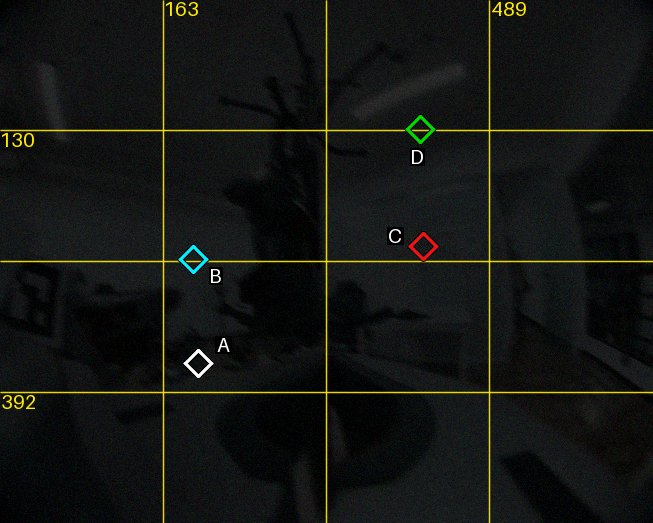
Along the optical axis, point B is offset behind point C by 0.83 m.
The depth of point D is 2.22 m.
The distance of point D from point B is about 4.65 m.
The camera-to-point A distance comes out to 2.31 m.
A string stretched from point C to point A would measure 3.87 m.
